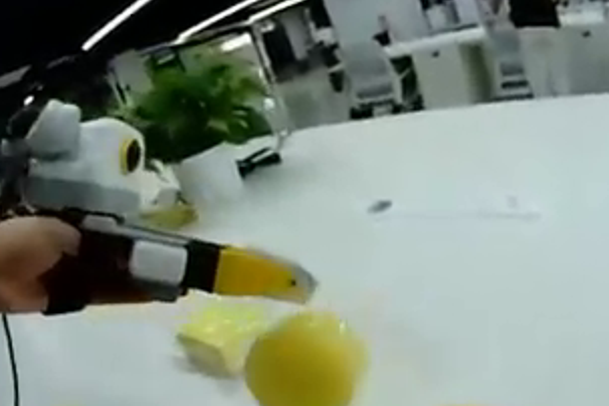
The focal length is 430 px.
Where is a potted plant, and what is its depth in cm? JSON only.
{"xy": [193, 113], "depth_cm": 86.6}
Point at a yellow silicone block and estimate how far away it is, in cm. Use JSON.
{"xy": [216, 338], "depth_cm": 41.3}
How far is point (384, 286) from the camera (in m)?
0.458
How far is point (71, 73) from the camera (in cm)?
503.5
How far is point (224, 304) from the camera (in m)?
0.472
